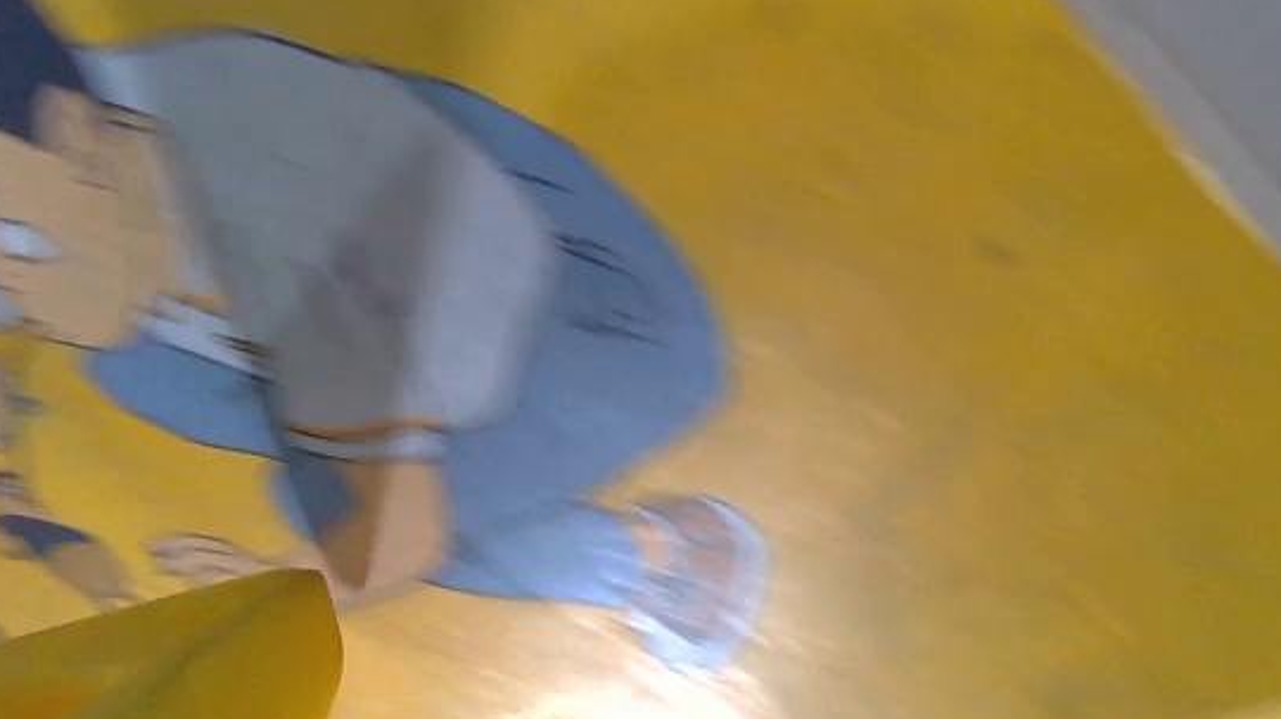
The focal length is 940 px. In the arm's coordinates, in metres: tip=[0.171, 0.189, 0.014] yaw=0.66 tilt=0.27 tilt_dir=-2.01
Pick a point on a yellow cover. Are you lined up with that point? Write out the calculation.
Yellow cover: pixel (935, 281)
Spot straight below the gripper: (750, 624)
Offset right in the image ≈ 0.014 m
Offset up in the image ≈ 0.044 m
Image right, in the arm's axes = (cos(yaw), sin(yaw)) = (cos(0.66), sin(0.66)) = (0.790, 0.613)
Image up, in the arm's axes = (-sin(yaw), cos(yaw)) = (-0.613, 0.790)
Move = offset right * image right + offset up * image up = 0.014 * (0.790, 0.613) + 0.044 * (-0.613, 0.790) = (-0.016, 0.043) m
Target = tip + move = (0.171, 0.189) + (-0.016, 0.043) = (0.155, 0.232) m
Length of the move = sqrt((-0.016)^2 + 0.043^2) = 0.046 m
Lined up (within 0.02 m)? 0.046 >= 0.02, so no
